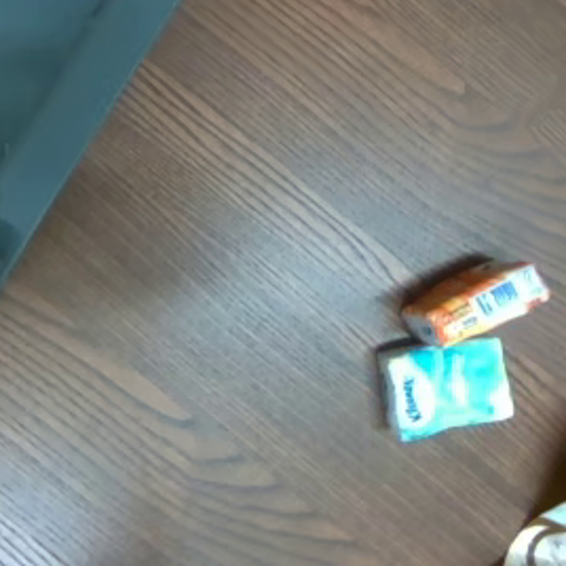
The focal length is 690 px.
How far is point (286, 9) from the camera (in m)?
0.458
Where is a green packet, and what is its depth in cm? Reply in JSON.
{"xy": [446, 383], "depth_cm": 42.4}
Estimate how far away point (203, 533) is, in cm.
43.6
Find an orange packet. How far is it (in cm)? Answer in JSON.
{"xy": [493, 292], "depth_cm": 40.7}
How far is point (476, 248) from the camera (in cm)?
46.2
